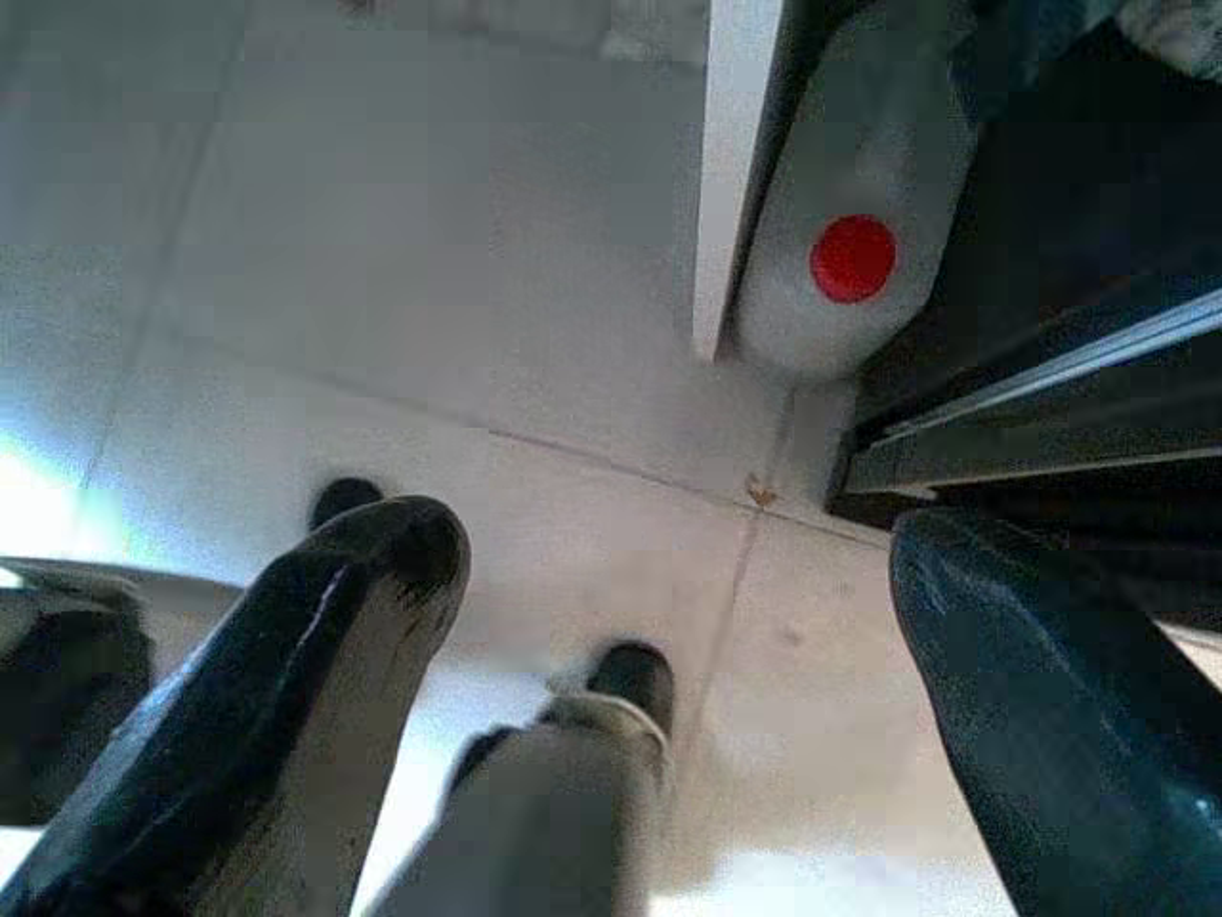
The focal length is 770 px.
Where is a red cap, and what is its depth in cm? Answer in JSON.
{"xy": [852, 256], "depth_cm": 47.4}
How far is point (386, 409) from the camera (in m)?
0.672
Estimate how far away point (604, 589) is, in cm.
64.2
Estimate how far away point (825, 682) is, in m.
0.616
